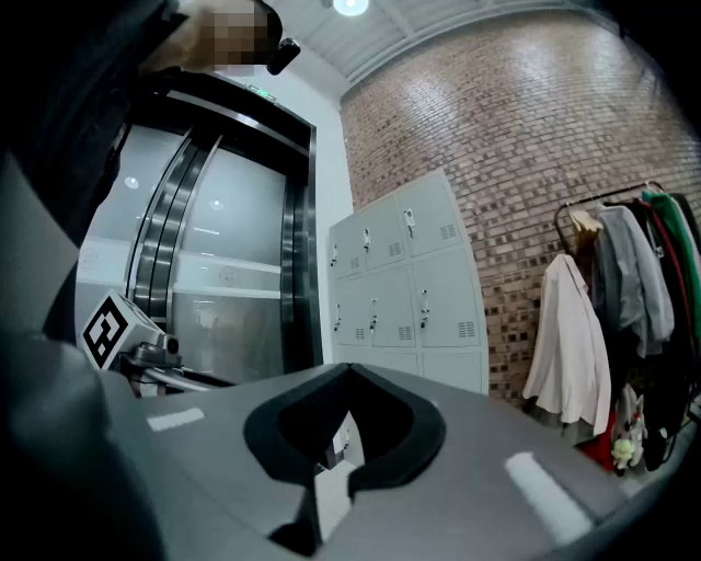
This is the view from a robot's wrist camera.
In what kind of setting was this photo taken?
The photo was taken indoors, in an area with lockers, glass doors and a rack of clothes.

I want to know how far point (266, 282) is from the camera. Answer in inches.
43 in

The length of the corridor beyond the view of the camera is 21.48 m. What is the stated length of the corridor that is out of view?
The stated length of the corridor is 21.48 m.

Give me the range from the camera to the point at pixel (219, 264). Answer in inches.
34 in

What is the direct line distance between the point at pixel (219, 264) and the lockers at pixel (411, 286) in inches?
45 in

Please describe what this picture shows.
The picture shows a wide-angle view over a grey gripper of an indoor area with metal-framed glass doors, pale grey lockers, a brick-patterned wall, a rack of hanging clothes and part of a person at the upper left.

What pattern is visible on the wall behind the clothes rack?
The wall has a brick pattern in varied shades of brown and tan.

